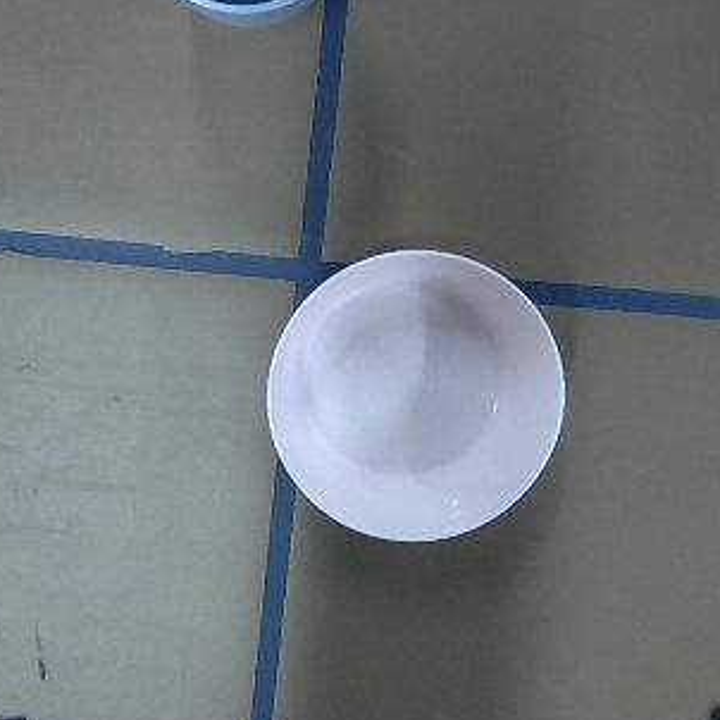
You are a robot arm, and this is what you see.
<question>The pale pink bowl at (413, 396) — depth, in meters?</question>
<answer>about 0.488 m</answer>
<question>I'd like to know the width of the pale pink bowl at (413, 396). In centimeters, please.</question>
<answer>about 12.2 cm</answer>
